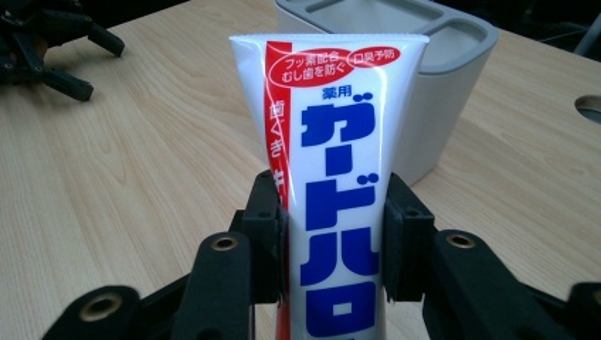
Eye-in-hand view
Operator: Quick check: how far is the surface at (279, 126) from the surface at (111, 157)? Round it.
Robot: ~11 inches
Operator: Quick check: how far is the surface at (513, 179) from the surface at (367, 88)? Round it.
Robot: ~9 inches
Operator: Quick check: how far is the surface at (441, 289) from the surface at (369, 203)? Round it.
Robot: ~1 inch
